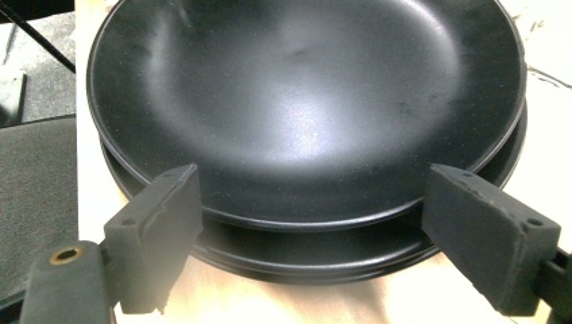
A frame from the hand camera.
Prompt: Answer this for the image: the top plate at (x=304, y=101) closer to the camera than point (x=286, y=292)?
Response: No

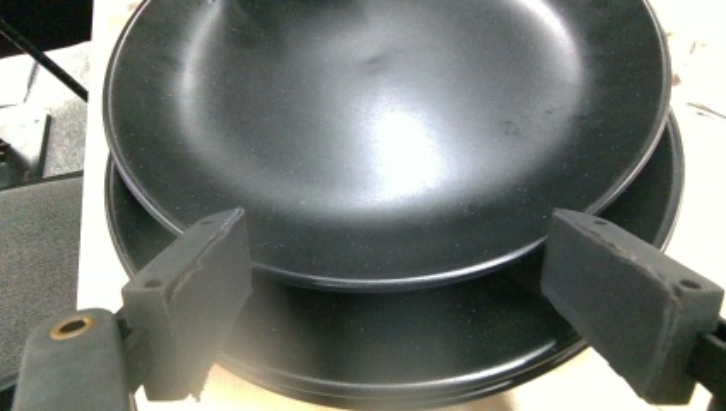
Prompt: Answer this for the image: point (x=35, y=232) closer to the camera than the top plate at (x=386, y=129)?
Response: No

